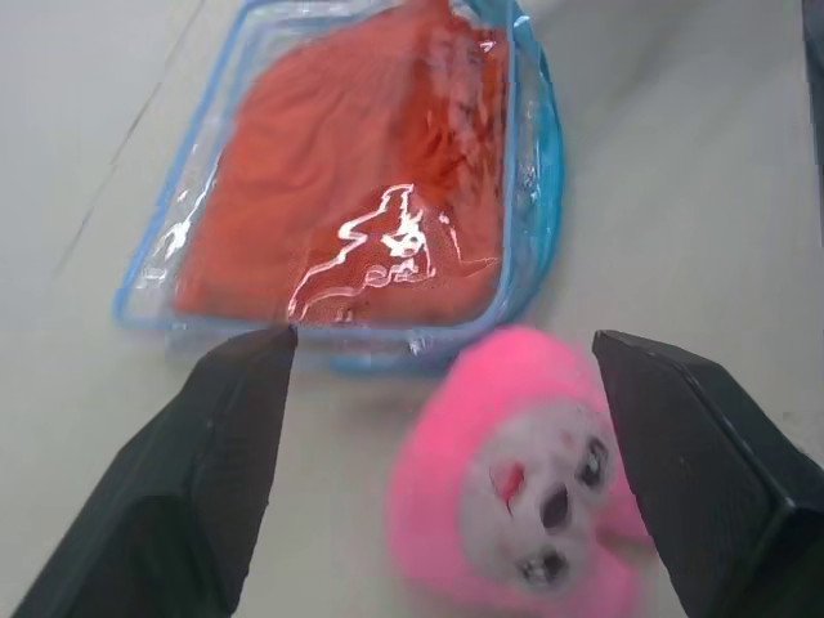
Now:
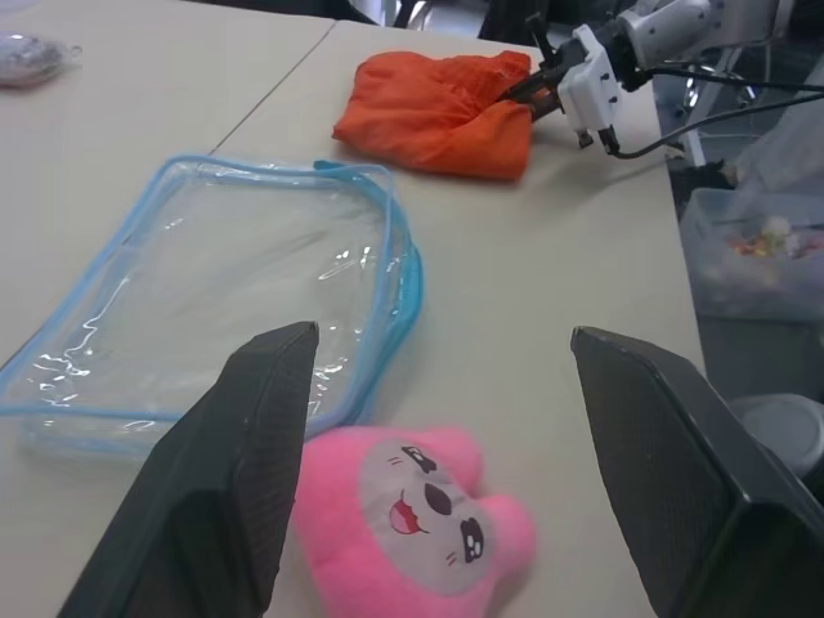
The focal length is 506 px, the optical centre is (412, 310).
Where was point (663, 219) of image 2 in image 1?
out of view
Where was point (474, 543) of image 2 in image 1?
moved
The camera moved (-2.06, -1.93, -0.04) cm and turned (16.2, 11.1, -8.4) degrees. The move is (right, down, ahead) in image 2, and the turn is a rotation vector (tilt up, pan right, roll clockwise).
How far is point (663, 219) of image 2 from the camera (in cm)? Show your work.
Match in image 1: out of view, so can't triangulate
Estimated depth: about 39.2 cm
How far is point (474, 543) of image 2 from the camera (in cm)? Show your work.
Match in image 1: it moved, so can't triangulate
Estimated depth: about 20.8 cm
